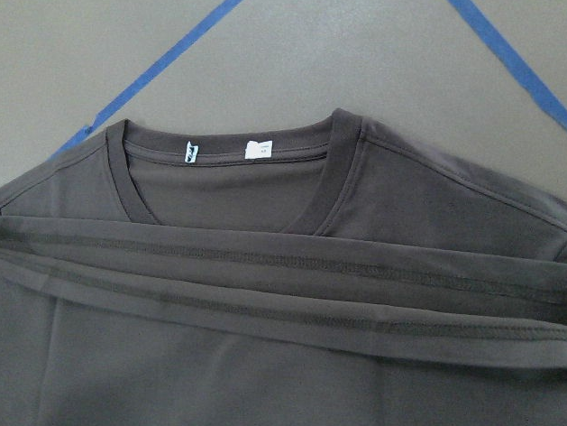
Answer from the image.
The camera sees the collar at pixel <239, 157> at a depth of 0.29 m.
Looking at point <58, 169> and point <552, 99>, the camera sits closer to point <552, 99>.
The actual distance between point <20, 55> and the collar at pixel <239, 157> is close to 0.24 m.
